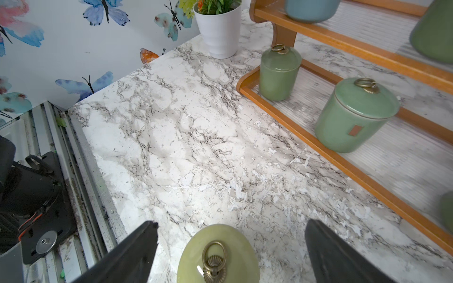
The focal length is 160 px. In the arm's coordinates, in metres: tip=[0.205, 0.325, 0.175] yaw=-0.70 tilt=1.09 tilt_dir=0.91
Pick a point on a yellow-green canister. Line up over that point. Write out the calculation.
Yellow-green canister: pixel (218, 255)
Spot straight below the gripper: (234, 242)
Gap right in the image ≈ -0.016 m
Gap up in the image ≈ -0.009 m
Image right, in the arm's axes = (cos(yaw), sin(yaw)) = (cos(-0.70), sin(-0.70)) = (0.765, -0.644)
Image up, in the arm's axes = (-sin(yaw), cos(yaw)) = (0.644, 0.765)
Move = gap right * image right + gap up * image up = -0.016 * (0.765, -0.644) + (-0.009) * (0.644, 0.765) = (-0.018, 0.003) m
Target = tip + move = (0.205, 0.325) + (-0.018, 0.003) = (0.187, 0.328) m
Distance to move = sqrt((-0.018)^2 + 0.003^2) = 0.018 m
Lined up before moving (within 0.02 m)? 0.018 < 0.02, so yes
